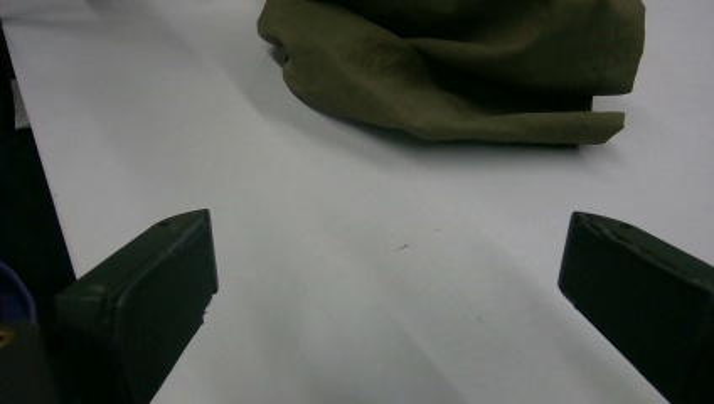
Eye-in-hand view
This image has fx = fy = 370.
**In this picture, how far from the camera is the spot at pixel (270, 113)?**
22.4 centimeters

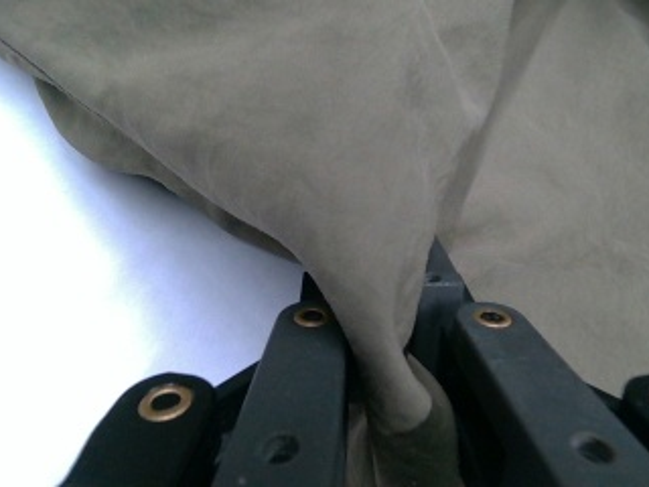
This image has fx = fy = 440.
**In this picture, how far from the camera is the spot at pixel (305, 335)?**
7.4 centimeters

